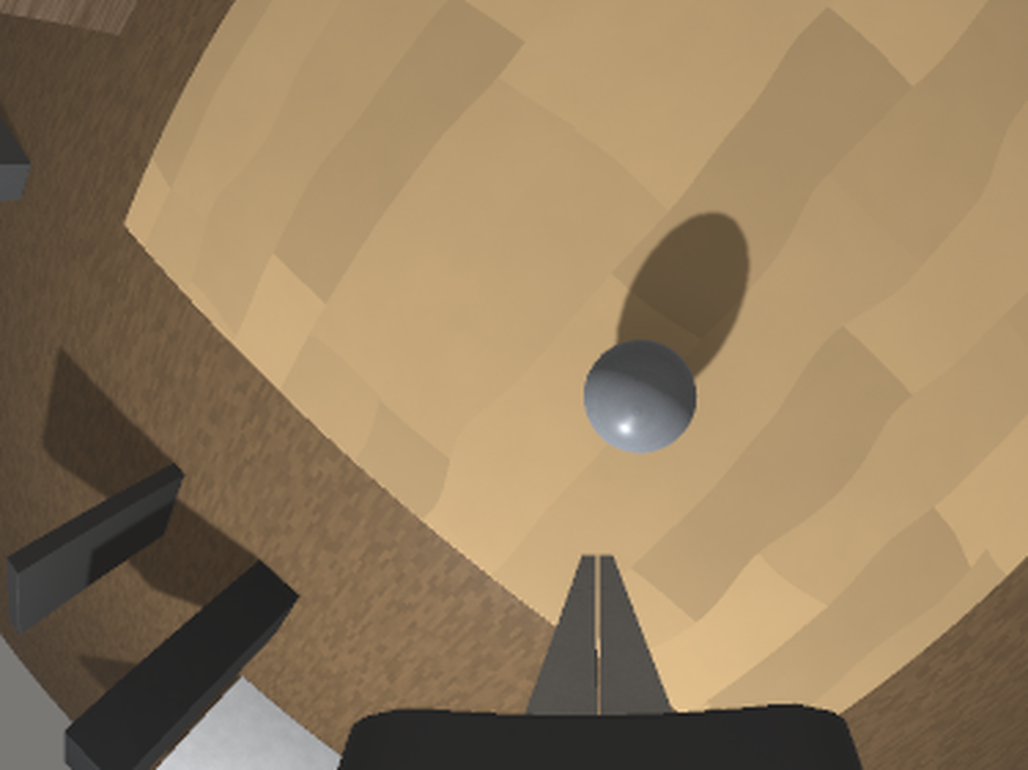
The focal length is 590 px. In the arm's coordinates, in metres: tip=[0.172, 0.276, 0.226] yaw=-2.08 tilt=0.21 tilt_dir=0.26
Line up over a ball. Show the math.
Ball: at (640, 395)
Spot straight below the gripper: (637, 411)
Error right in the image ≈ 0.001 m
Error up in the image ≈ 0.007 m
Image right, in the arm's axes = (cos(yaw), sin(yaw)) = (cos(-2.08), sin(-2.08)) = (-0.487, -0.873)
Image up, in the arm's axes = (-sin(yaw), cos(yaw)) = (0.873, -0.487)
Move = error right × image right + error up × image up = 0.001 × (-0.487, -0.873) + 0.007 × (0.873, -0.487) = (0.006, -0.004) m
New position = tip + move = (0.172, 0.276) + (0.006, -0.004) = (0.178, 0.272) m
Distance to move = √(0.006² + (-0.004)²) = 0.007 m
Lined up before moving (within 0.02 m)? 0.007 < 0.02, so yes
